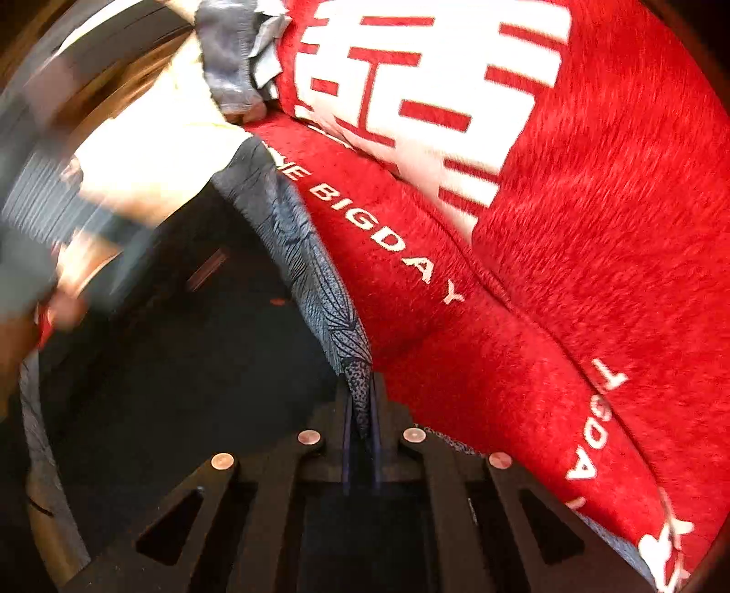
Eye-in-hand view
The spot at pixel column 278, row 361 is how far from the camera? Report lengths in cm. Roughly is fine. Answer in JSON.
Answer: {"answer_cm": 17}
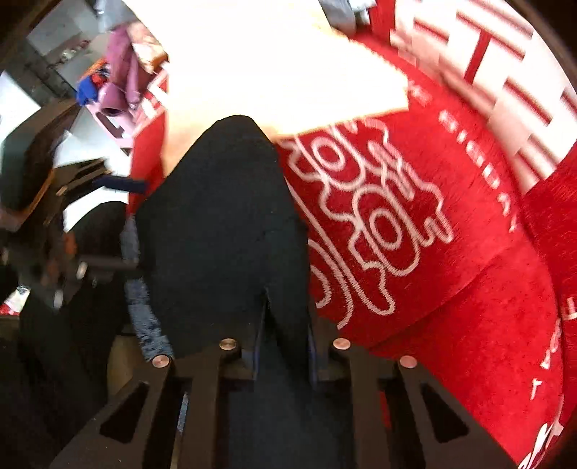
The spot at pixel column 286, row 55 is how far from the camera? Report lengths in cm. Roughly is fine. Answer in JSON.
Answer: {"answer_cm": 22}
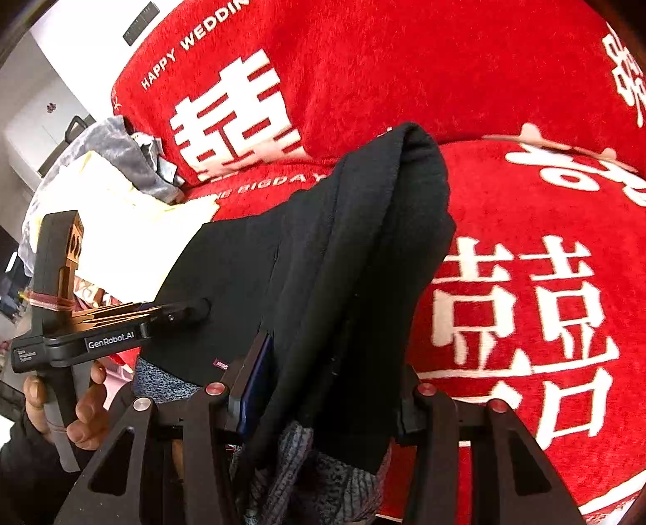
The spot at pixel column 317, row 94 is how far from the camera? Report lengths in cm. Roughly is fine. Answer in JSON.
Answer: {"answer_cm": 40}
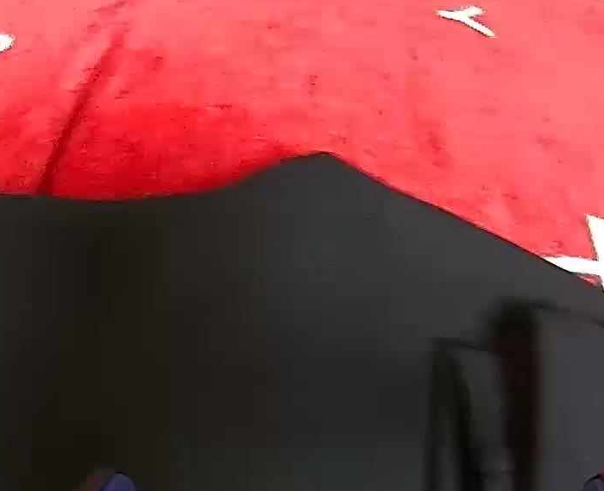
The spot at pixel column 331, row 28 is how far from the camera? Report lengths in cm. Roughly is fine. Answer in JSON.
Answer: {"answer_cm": 26}
